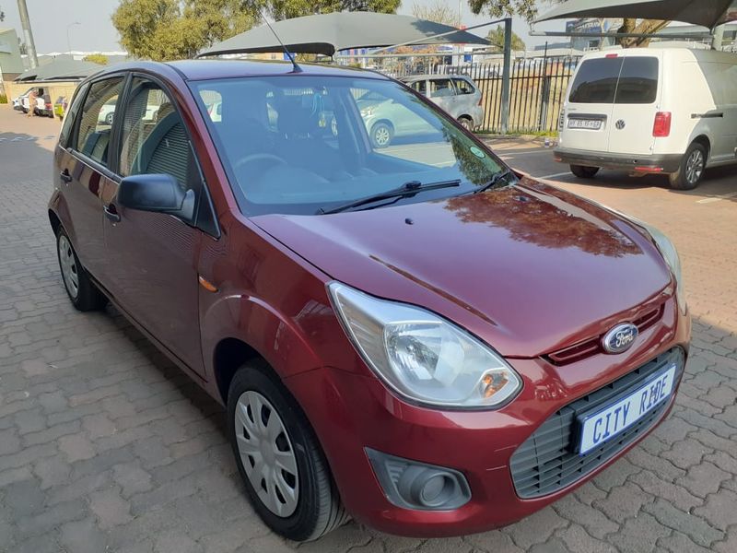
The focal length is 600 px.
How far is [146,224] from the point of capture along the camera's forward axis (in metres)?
2.76

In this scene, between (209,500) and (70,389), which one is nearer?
(209,500)

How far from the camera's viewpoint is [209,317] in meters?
2.30

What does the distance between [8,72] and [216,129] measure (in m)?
84.1

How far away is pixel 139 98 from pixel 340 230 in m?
1.62

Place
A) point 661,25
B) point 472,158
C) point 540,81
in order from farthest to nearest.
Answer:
point 540,81 > point 661,25 > point 472,158

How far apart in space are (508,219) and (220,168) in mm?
1158

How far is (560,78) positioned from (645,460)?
642 inches

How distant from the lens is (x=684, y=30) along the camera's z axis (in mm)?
22781

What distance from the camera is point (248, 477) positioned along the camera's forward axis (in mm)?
2311

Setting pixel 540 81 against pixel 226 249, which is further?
pixel 540 81

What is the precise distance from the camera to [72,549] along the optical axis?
2.19 meters

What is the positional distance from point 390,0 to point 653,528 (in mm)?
23567

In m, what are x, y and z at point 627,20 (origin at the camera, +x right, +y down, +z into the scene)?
(6.33, -6.24, 14.63)

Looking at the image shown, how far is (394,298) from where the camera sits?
5.81 ft

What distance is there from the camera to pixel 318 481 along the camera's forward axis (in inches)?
74.2

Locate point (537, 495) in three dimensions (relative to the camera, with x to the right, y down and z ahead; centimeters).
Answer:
(51, 66, 180)

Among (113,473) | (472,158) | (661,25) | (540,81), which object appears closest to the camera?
(113,473)

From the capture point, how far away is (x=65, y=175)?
3.94 meters

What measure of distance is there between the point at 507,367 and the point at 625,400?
536 mm

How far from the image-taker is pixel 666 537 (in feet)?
7.25

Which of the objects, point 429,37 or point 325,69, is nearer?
point 325,69

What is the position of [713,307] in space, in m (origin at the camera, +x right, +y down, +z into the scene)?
(2.51, 0.22, 4.36)
